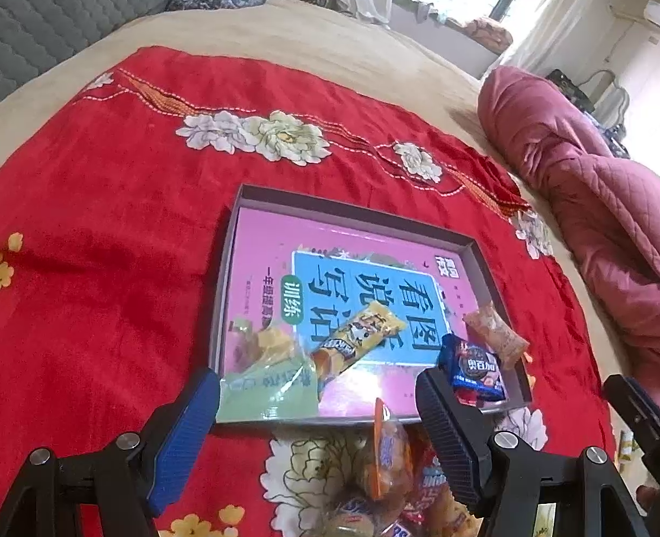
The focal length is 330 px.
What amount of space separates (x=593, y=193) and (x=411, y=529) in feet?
2.58

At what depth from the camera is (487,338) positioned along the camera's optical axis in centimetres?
32.7

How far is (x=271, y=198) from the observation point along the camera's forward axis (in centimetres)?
34.2

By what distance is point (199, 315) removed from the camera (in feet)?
0.82

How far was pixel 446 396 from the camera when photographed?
96mm

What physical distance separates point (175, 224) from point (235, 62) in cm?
42.6

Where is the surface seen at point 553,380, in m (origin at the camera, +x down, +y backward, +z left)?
(0.149, -0.365, -0.308)

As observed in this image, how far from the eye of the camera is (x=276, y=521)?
17.6 cm

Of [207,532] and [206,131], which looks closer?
[207,532]

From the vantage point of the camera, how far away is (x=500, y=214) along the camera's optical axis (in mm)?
550

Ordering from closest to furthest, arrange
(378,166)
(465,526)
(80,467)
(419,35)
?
1. (80,467)
2. (465,526)
3. (378,166)
4. (419,35)

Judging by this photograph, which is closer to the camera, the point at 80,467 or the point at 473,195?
the point at 80,467

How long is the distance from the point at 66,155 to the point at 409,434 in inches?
17.87

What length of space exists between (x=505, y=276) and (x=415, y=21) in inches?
108.50

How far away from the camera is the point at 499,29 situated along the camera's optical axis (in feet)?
6.92

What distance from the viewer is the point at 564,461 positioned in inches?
2.50

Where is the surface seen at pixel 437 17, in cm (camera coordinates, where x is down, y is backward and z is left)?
(-212.4, -212.8, -91.8)

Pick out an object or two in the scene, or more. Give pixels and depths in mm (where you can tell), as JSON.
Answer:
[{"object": "shallow grey tray", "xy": [241, 216]}, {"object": "orange packet", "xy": [496, 327], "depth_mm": 326}, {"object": "green packet", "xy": [268, 391], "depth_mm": 203}, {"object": "blue cookie pack", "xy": [476, 368], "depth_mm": 288}, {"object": "yellow bar", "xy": [360, 334], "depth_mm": 265}]
